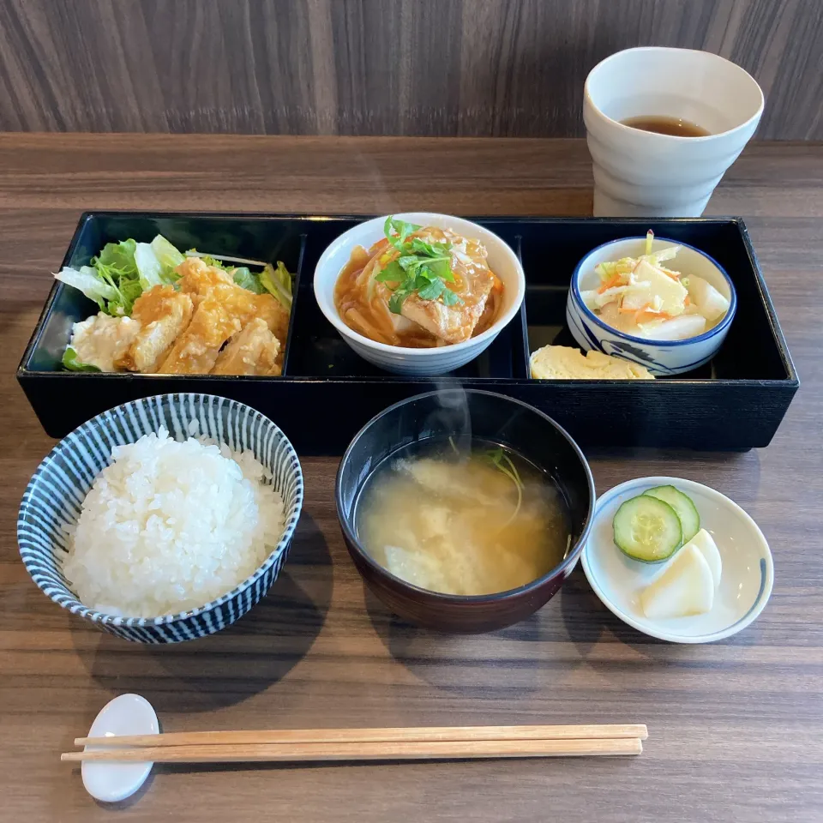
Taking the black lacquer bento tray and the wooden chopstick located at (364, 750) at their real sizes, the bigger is the black lacquer bento tray.
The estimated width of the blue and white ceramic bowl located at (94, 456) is 4.7 inches.
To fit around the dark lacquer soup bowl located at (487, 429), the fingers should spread 4.1 inches.
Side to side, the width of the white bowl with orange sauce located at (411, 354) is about 3.9 inches.
